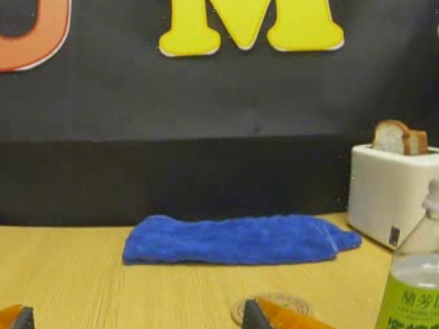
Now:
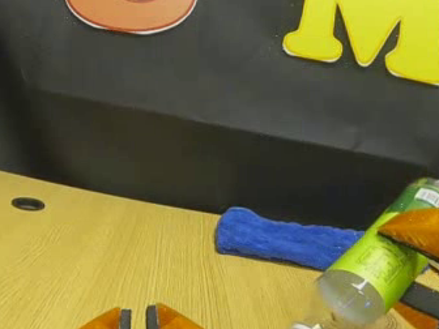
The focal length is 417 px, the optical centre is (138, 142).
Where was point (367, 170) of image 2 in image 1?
[277, 152]
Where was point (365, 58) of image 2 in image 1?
[246, 40]
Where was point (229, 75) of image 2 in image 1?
[113, 89]
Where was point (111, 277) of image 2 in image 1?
[10, 303]
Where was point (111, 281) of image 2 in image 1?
[9, 306]
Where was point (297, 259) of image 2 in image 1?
[204, 257]
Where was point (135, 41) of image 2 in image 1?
[21, 77]
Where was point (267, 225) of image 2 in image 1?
[178, 228]
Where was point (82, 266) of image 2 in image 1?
out of view
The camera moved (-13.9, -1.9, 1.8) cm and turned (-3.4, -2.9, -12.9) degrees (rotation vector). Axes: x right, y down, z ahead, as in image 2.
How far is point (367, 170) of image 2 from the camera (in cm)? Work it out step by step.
Match in image 1: (277, 152)
Lens distortion: too large to triangulate
Estimated depth ~ 67.7 cm
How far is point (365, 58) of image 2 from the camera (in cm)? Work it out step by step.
Match in image 1: (246, 40)
Lens distortion: too large to triangulate
Estimated depth ~ 67.0 cm
